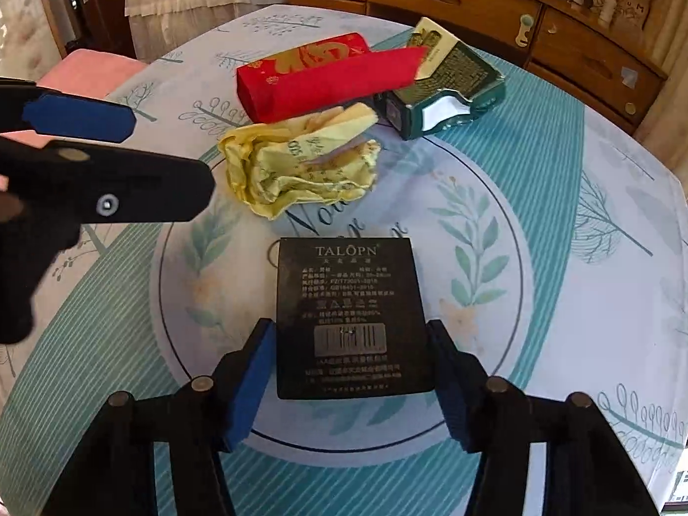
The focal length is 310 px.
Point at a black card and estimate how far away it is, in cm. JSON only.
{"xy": [348, 317], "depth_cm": 11.5}
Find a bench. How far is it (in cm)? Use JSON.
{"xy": [583, 327], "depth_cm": 12.9}
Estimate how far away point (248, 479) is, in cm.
9.5
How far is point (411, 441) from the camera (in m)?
0.106
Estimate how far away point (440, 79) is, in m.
0.198
